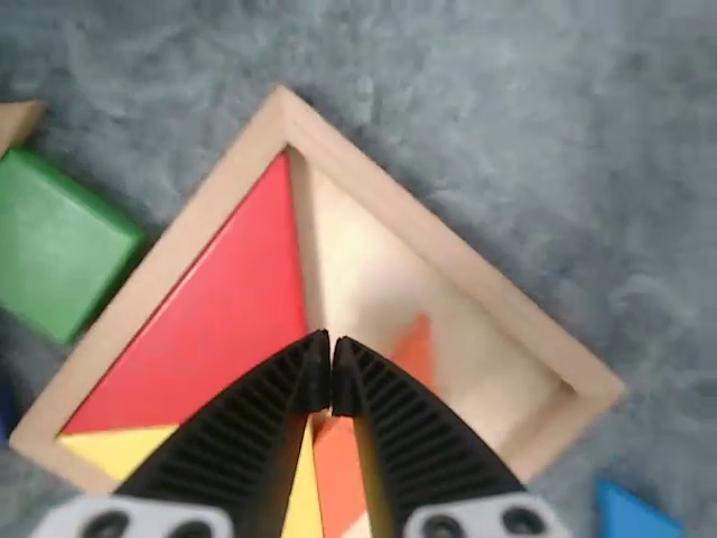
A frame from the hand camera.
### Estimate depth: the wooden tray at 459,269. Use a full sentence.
Along the camera's viewing axis, the wooden tray at 459,269 is 0.133 metres out.

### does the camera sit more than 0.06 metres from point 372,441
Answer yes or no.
yes

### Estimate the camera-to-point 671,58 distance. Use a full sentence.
The distance from the camera to point 671,58 is 0.131 metres.

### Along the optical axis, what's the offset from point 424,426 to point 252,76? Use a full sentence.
The additional distance from the camera to point 252,76, beyond point 424,426, is 0.031 metres.

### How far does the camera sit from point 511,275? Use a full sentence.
The distance between the lens and point 511,275 is 0.142 metres.

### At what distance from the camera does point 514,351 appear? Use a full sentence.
Point 514,351 has a depth from the camera of 0.145 metres.

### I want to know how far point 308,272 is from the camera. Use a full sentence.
The range from the camera to point 308,272 is 0.137 metres.

